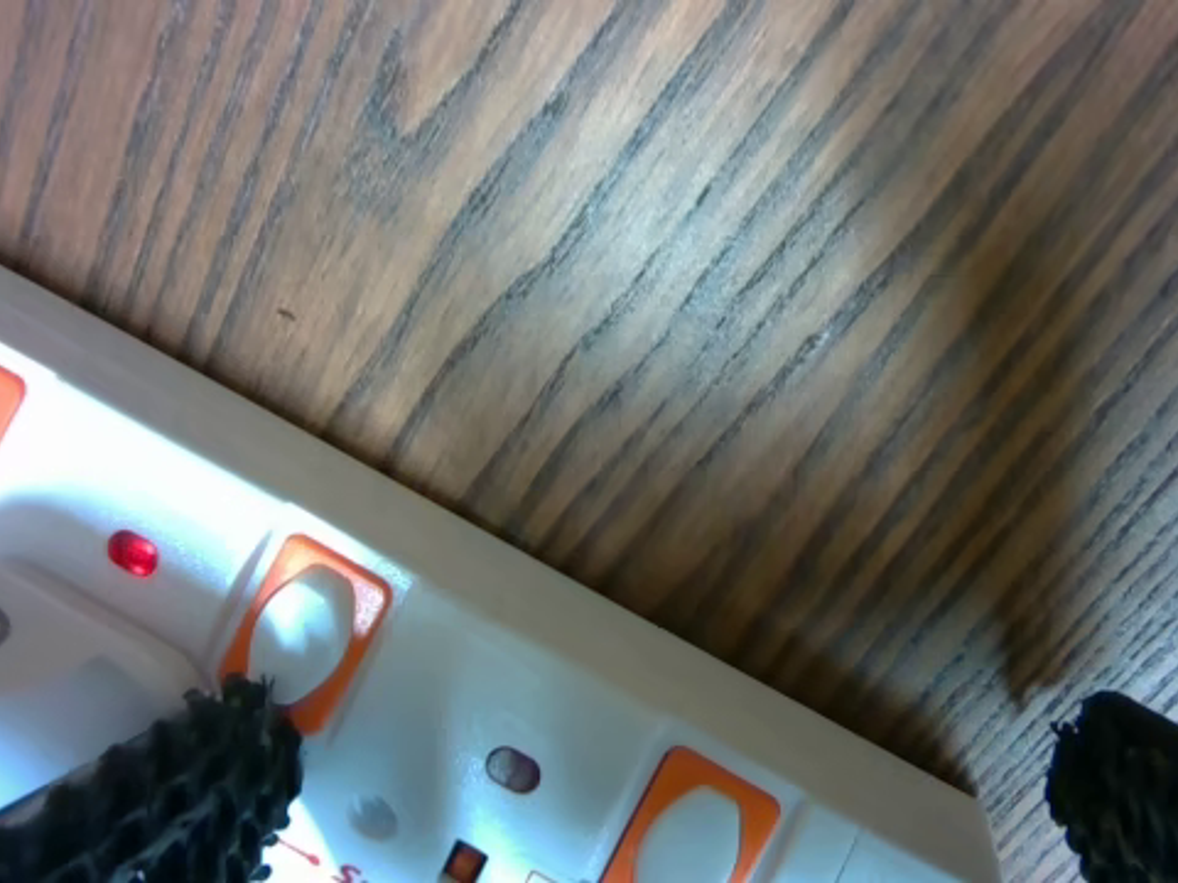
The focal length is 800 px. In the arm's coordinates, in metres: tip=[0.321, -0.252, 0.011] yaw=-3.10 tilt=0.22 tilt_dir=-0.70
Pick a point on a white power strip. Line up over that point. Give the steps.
White power strip: at (541, 746)
Where the gripper would land: (688, 728)
Offset right in the picture ≈ -0.017 m
Offset up in the picture ≈ -0.001 m
Picture right, in the arm's axes = (cos(yaw), sin(yaw)) = (cos(-3.10), sin(-3.10)) = (-0.999, -0.042)
Picture up, in the arm's axes = (-sin(yaw), cos(yaw)) = (0.042, -0.999)
Move = offset right · picture right + offset up · picture up = -0.017 · (-0.999, -0.042) + (-0.001) · (0.042, -0.999) = (0.017, 0.002) m
New position = tip + move = (0.321, -0.252) + (0.017, 0.002) = (0.338, -0.250) m
Distance to move = √(0.017² + 0.002²) = 0.017 m
Lined up before moving (within 0.02 m)? 0.017 < 0.02, so yes
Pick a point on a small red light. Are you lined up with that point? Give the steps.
Small red light: at (133, 550)
Where the gripper would land: (688, 728)
Offset right in the picture ≈ -0.069 m
Offset up in the picture ≈ 0.020 m
Picture right, in the arm's axes = (cos(yaw), sin(yaw)) = (cos(-3.10), sin(-3.10)) = (-0.999, -0.042)
Picture up, in the arm's axes = (-sin(yaw), cos(yaw)) = (0.042, -0.999)
Move = offset right · picture right + offset up · picture up = -0.069 · (-0.999, -0.042) + 0.020 · (0.042, -0.999) = (0.070, -0.017) m
New position = tip + move = (0.321, -0.252) + (0.070, -0.017) = (0.391, -0.269) m
Distance to move = √(0.070² + (-0.017)²) = 0.072 m
Lined up (within 0.02 m)? 0.072 ≥ 0.02, so no
